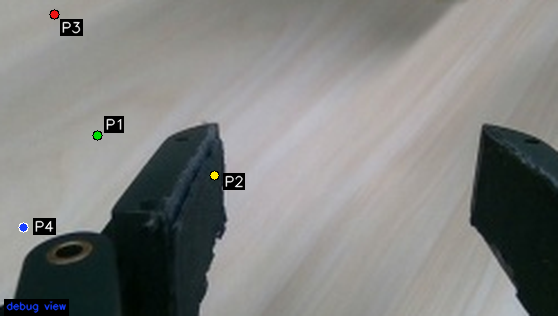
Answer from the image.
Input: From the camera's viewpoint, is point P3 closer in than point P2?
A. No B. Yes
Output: A.
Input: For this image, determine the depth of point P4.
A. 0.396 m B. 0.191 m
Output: B.
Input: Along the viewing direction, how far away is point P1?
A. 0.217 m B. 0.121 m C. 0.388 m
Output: A.
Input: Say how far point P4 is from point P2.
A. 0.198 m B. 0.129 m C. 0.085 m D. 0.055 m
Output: B.
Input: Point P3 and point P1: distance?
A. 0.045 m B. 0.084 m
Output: B.
